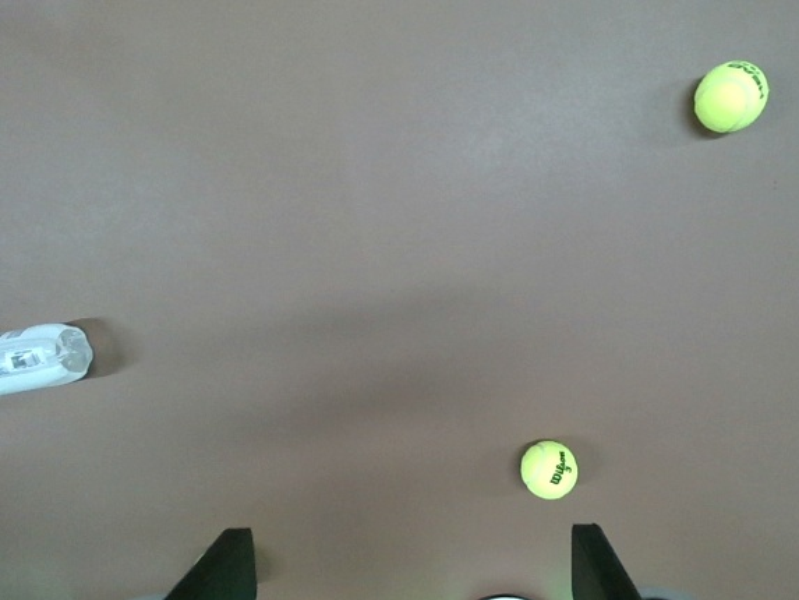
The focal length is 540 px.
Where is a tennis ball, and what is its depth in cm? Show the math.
Pixel: (732, 91)
Edge pixels: (716, 67), (745, 126)
Apparent size = √((745 - 716)² + (126 - 67)²) = 66 px
True size ≈ 6.5 cm
Distance = focal length · true size / apparent size = 540 · 6.5 / 66 = 53.2 cm
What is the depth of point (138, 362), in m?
0.690
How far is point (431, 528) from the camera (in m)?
0.730
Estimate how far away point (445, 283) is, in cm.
64.7
